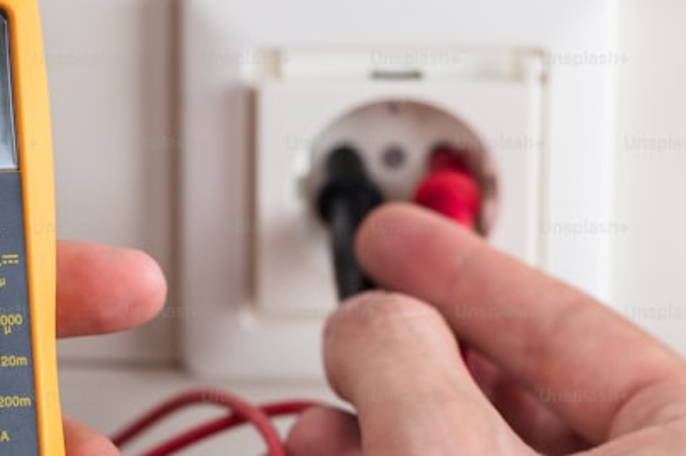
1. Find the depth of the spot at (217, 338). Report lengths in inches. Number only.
19
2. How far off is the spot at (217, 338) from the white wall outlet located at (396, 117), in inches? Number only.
2
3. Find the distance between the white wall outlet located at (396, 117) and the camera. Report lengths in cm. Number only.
47
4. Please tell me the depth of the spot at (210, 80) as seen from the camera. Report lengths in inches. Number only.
18
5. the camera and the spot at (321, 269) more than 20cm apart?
yes
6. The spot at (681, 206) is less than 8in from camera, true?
no
